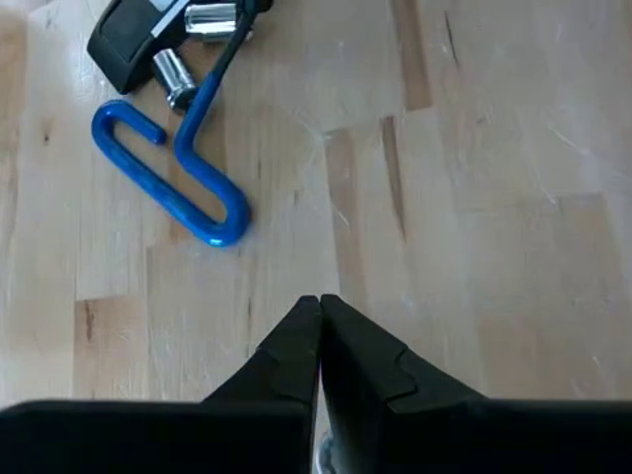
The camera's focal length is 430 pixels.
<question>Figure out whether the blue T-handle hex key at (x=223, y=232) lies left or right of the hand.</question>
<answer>It's left for the blue T-handle hex key at (x=223, y=232).</answer>
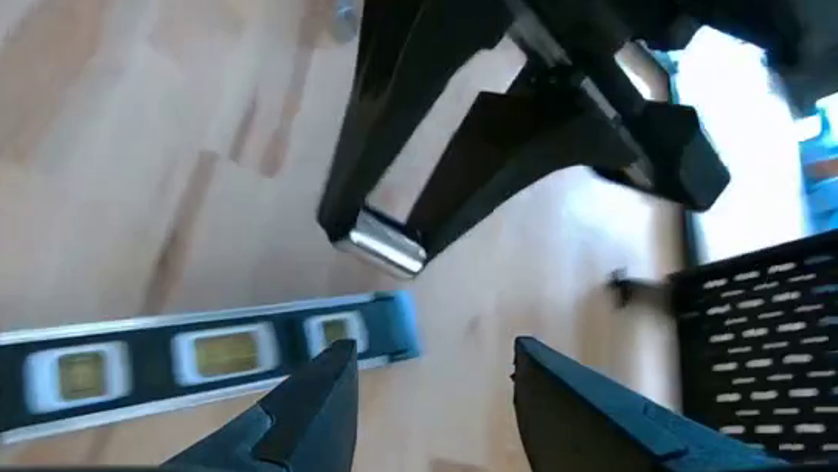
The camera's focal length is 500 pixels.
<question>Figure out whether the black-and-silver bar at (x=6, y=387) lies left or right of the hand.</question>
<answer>It's left for the black-and-silver bar at (x=6, y=387).</answer>
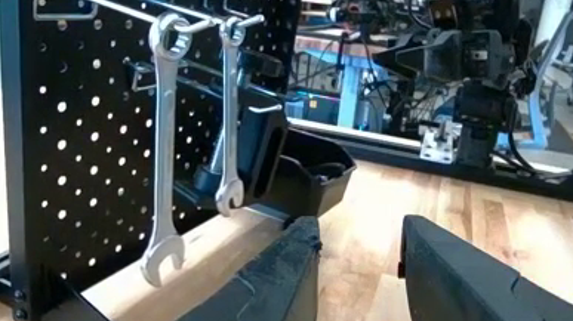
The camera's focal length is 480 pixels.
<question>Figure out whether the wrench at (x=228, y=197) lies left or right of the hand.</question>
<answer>It's left for the wrench at (x=228, y=197).</answer>
